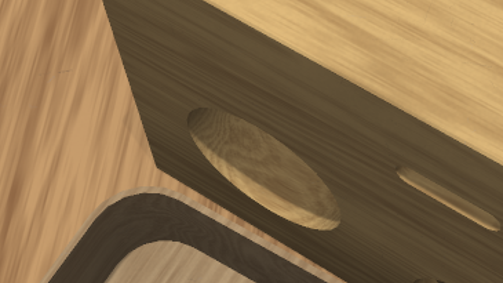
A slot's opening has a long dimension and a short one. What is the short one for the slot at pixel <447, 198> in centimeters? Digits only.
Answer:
0.7
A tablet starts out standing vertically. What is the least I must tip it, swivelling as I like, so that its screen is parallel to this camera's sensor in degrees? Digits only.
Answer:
62
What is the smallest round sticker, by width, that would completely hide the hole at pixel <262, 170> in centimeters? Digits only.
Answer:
4.5
